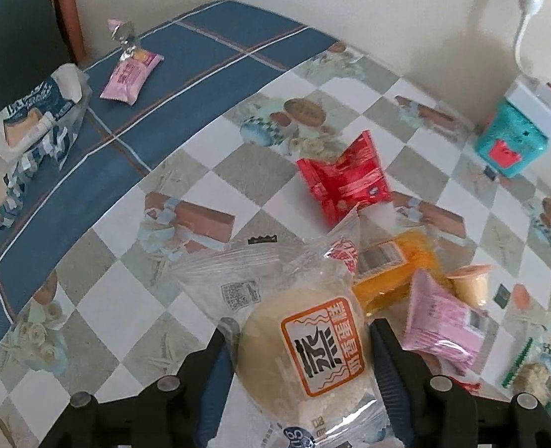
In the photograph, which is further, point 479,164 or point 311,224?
point 479,164

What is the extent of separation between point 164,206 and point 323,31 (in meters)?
0.399

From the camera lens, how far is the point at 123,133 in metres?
0.312

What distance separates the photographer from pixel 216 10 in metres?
0.468

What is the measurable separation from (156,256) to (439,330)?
234mm

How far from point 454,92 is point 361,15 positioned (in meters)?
0.184

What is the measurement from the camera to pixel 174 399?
68mm

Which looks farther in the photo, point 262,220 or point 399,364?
point 262,220

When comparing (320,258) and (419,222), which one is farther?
(419,222)

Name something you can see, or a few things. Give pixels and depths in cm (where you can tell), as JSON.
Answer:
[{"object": "clear wrapper", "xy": [303, 353]}, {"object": "checked tablecloth", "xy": [113, 283], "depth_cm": 23.5}]

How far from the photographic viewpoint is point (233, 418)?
0.640ft

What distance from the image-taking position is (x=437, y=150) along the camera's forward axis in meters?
0.336

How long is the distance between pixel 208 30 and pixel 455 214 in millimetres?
460

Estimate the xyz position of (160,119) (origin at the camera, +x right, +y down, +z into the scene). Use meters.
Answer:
(-0.134, -0.122, 0.324)

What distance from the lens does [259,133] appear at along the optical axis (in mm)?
320

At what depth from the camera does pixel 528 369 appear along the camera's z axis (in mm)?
198

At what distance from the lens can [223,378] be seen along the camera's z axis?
89 mm

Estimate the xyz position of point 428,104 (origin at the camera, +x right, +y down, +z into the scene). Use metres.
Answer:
(0.215, -0.177, 0.378)
